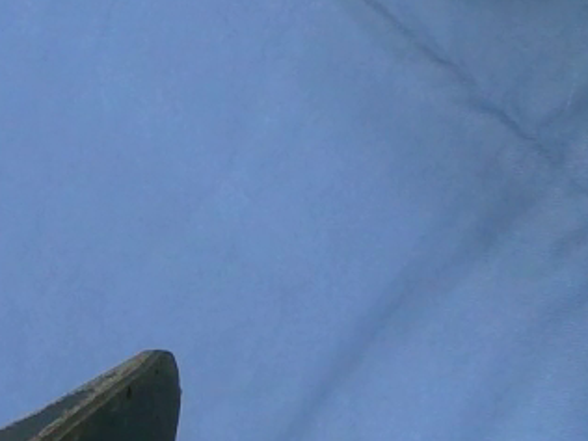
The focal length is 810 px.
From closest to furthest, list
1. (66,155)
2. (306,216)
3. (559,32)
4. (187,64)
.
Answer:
(559,32) < (306,216) < (187,64) < (66,155)

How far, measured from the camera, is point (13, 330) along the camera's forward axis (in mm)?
399

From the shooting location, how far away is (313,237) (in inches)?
12.92

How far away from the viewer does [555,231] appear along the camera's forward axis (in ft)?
0.935

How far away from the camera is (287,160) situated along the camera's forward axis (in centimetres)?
33.2

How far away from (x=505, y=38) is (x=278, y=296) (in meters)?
0.137

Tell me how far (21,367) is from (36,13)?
162 mm

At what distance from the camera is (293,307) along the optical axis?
0.333 metres

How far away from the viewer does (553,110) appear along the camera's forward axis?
284 mm

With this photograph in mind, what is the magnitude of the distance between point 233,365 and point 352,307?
0.061 m

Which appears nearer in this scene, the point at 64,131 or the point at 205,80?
the point at 205,80

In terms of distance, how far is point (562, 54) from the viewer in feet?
0.925

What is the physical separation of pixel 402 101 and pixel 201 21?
0.095 meters

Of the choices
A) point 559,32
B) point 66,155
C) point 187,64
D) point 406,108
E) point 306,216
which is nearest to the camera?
point 559,32

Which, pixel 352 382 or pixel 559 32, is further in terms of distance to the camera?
pixel 352 382

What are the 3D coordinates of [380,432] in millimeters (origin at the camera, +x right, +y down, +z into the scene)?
(35, 85, 318)

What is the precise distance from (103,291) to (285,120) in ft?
0.384

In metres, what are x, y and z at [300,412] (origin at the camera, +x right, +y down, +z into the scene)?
(0.003, 0.080, 0.334)

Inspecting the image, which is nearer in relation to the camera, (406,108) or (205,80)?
(406,108)

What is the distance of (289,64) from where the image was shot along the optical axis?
330 millimetres

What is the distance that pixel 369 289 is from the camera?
318 millimetres

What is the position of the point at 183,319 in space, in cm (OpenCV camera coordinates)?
(-4.6, 4.3, 35.7)

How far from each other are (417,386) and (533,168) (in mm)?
96
